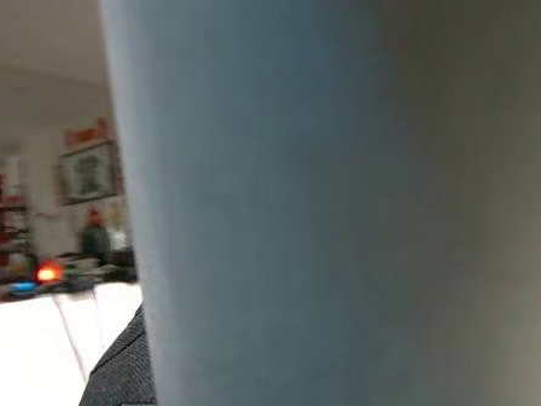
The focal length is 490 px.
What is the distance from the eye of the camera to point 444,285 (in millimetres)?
50

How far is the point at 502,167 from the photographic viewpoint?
0.156 feet

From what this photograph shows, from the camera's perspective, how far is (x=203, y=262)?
53 mm

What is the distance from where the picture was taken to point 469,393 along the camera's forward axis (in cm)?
5.4

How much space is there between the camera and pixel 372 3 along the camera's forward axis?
1.68 inches

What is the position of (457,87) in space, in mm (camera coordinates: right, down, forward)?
(17, -10, 44)

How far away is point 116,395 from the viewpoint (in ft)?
0.233

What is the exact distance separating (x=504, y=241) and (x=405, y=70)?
0.020m

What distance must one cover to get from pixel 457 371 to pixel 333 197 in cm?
2.4

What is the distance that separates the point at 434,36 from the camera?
43mm

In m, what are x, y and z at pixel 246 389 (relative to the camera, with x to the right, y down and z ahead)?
(-0.003, 0.021, 0.055)

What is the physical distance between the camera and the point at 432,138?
0.046 meters

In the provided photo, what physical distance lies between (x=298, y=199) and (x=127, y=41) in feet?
0.078

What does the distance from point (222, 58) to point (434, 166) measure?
0.023 m

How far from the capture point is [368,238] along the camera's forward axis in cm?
4.8

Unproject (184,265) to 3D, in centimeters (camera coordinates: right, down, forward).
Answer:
(-1.0, 0.7, 5.4)
